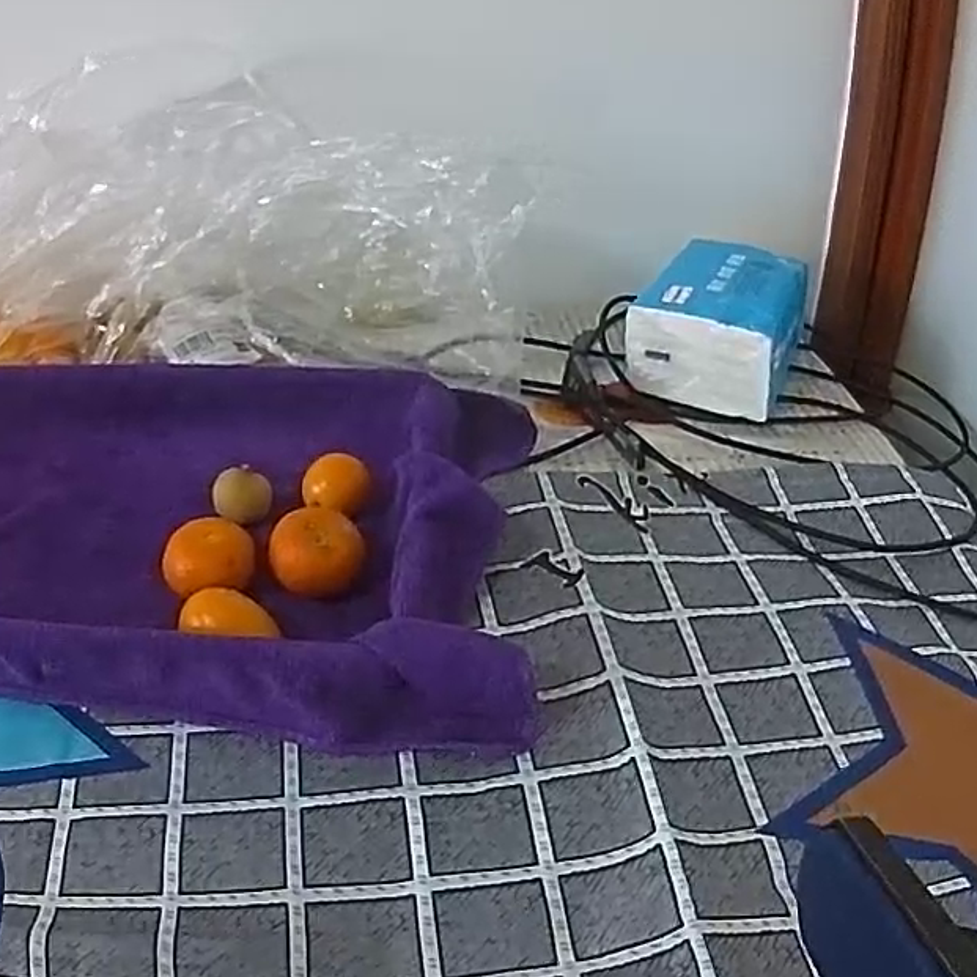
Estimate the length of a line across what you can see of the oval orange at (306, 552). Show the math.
True size ≈ 4.0 cm
Edge pixels: (268, 552), (364, 552)
Size in pixels = 364 − 268 = 96 px
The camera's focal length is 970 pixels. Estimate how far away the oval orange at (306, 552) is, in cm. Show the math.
Distance from the camera = focal length × true size ÷ size in pixels = 970 × 4.0 ÷ 96 = 40.4 cm
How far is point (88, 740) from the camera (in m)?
0.36
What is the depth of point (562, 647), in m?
0.39
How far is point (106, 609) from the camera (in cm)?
41.3
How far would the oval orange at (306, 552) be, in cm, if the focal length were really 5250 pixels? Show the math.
Distance from the camera = focal length × true size ÷ size in pixels = 5250 × 4.0 ÷ 96 = 218.8 cm
